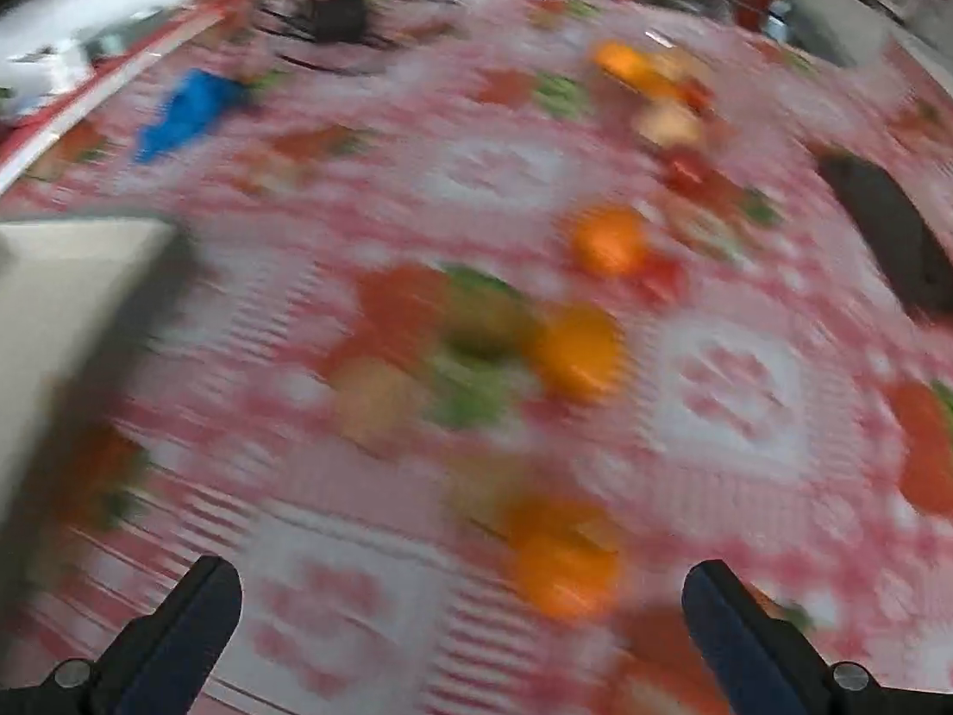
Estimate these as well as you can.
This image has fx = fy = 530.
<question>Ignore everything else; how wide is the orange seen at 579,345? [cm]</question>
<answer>Roughly 3.3 cm.</answer>
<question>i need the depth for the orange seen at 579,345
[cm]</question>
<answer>Roughly 17.4 cm.</answer>
